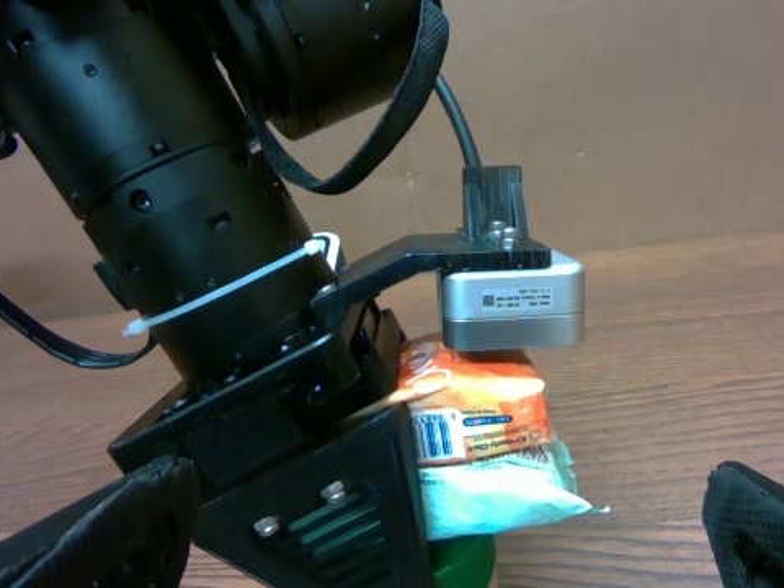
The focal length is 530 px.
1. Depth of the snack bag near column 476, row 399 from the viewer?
152 mm.
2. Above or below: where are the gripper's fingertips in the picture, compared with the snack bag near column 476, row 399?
Below.
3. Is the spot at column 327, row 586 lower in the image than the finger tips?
Yes.
